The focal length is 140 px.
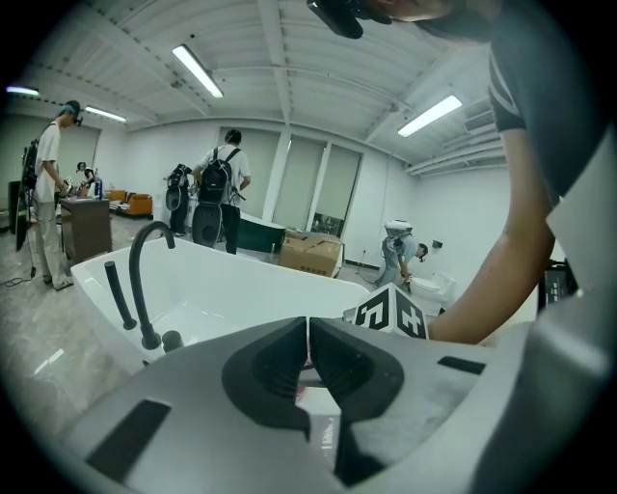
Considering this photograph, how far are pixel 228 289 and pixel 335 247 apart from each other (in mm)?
1383

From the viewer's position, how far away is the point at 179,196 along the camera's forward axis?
2176mm

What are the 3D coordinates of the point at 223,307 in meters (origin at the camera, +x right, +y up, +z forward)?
(-0.592, -0.422, 0.895)

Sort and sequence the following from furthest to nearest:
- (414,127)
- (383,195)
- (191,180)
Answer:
(383,195)
(191,180)
(414,127)

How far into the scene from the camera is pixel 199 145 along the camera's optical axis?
8.825 ft

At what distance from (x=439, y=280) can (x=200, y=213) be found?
3817 millimetres

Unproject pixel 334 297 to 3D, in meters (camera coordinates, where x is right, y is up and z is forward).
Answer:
(0.171, -0.333, 0.920)

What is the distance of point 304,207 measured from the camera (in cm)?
340.1

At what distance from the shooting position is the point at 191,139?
261.3 centimetres

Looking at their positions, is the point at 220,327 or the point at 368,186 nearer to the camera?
the point at 220,327

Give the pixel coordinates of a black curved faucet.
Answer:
(137, 279)

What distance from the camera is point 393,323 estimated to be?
4.07 inches

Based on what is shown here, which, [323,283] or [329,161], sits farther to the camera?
[329,161]

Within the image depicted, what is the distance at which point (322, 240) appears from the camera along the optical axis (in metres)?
1.935

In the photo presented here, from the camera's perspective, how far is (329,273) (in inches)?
77.80

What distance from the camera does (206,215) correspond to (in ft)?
4.197

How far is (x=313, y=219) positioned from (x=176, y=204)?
2.970 meters

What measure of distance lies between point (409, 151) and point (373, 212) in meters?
1.745
